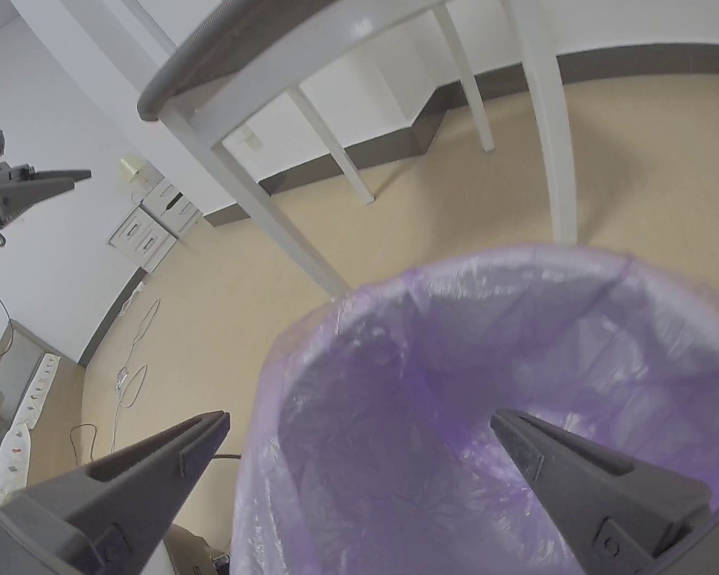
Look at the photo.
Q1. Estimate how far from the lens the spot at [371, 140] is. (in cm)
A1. 76 cm.

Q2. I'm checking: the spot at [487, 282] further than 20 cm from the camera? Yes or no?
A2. No.

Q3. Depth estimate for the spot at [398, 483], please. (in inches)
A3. 7 in.

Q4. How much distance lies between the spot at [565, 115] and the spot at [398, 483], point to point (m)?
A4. 0.36 m.

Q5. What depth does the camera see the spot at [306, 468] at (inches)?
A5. 6 in.

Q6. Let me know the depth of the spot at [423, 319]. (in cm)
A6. 15 cm.

